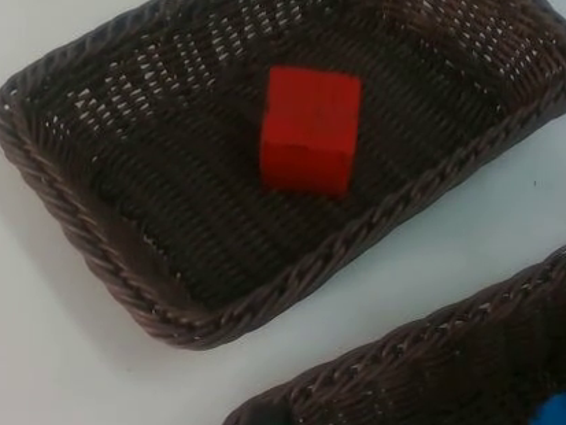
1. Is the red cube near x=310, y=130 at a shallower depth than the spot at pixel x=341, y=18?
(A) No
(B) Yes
B
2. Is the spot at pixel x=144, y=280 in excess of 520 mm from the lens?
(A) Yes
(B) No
B
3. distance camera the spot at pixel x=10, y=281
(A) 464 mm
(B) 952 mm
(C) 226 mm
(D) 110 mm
A
